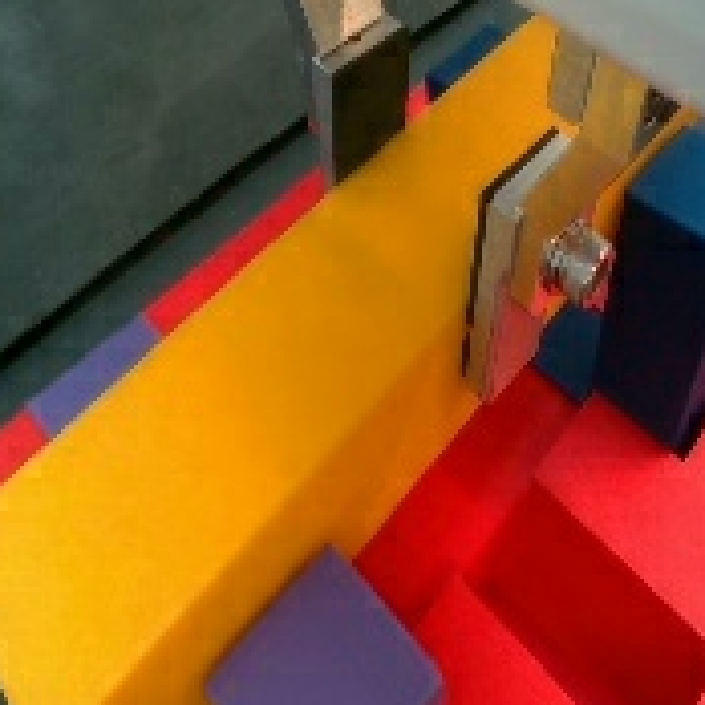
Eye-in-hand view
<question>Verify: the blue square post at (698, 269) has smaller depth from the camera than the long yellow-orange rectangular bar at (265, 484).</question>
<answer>Nope.</answer>
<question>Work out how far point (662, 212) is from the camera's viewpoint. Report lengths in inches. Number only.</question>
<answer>6.1</answer>
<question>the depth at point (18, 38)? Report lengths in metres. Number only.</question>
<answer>0.315</answer>
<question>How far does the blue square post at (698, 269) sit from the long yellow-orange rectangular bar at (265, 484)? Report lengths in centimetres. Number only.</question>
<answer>11.7</answer>
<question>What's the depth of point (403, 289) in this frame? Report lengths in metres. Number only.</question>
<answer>0.123</answer>
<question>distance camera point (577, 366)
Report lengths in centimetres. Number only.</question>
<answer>21.8</answer>
